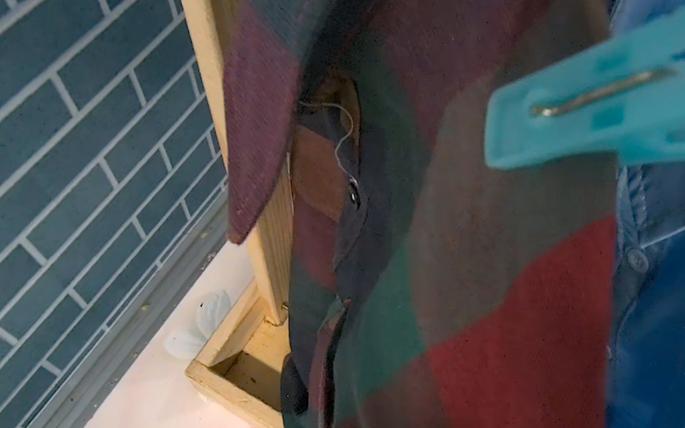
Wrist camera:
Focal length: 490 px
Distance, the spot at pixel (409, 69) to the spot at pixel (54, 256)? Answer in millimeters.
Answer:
It comes to 460 mm.
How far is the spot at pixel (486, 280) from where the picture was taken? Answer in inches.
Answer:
About 3.2 in.
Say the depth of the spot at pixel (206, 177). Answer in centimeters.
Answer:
Around 63.1 cm.
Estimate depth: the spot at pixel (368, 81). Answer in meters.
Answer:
The camera is 0.130 m from the spot at pixel (368, 81).
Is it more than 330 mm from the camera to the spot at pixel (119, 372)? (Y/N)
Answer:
Y
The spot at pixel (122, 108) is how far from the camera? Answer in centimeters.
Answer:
About 49.4 cm.
